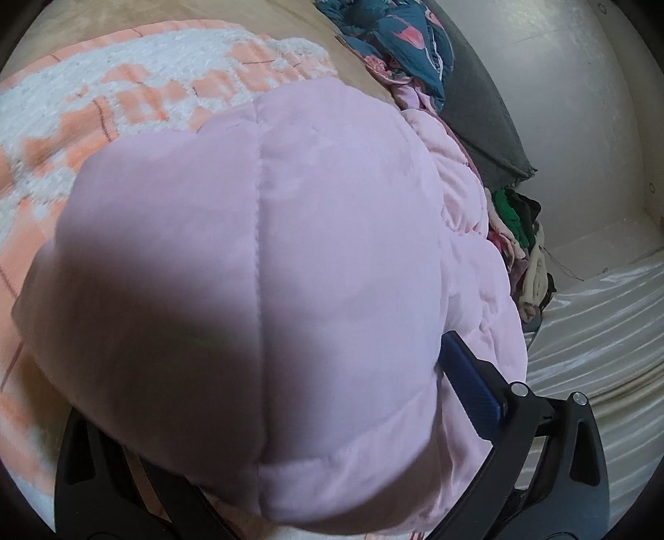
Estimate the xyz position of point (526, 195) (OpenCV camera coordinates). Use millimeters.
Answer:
(1644, -584, 1638)

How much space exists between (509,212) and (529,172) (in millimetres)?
507

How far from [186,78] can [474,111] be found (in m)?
1.831

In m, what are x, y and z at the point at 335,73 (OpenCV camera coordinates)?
(0.005, -0.321, 0.341)

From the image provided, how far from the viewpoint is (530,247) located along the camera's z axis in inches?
54.59

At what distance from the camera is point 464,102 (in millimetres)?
1286

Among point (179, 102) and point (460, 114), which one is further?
point (460, 114)

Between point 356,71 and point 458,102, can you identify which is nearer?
point 356,71

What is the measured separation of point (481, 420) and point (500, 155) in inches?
77.18

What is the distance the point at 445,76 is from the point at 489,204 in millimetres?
948

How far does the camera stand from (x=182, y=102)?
0.388ft

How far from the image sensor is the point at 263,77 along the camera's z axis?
0.189 meters

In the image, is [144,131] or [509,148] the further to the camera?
[509,148]

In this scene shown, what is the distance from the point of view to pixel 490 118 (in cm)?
130.2

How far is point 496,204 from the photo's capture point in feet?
4.885

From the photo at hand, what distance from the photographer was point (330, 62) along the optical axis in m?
0.335

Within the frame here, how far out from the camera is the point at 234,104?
0.508 ft
